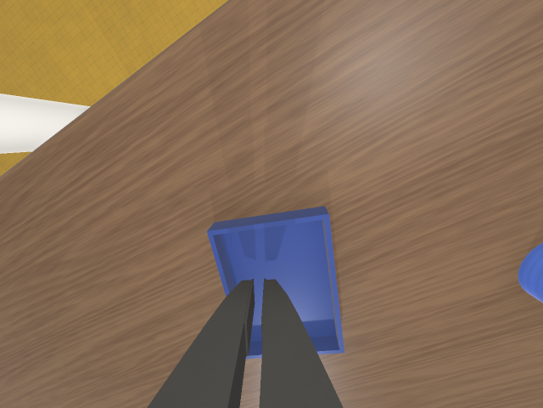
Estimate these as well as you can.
The spot at pixel (130,92) — depth? Answer in a sentence.
Answer: The camera is 0.122 metres from the spot at pixel (130,92).
The tray near (287,264) — depth? Answer in a sentence.
Answer: The camera is 0.145 metres from the tray near (287,264).
The spot at pixel (177,22) — depth? Answer in a sentence.
Answer: The camera is 0.735 metres from the spot at pixel (177,22).
The spot at pixel (47,16) — depth? Answer in a sentence.
Answer: The camera is 0.759 metres from the spot at pixel (47,16).
The spot at pixel (266,186) — depth? Answer in a sentence.
Answer: The camera is 0.133 metres from the spot at pixel (266,186).
